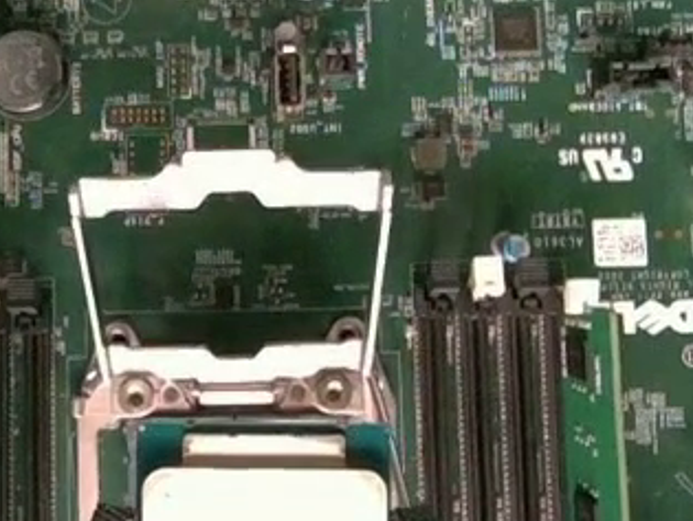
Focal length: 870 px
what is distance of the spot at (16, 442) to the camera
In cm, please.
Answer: 20.4 cm
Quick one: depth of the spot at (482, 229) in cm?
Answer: 21.9 cm
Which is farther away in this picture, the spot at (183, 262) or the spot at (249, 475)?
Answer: The spot at (183, 262)
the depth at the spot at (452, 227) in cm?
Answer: 21.8 cm
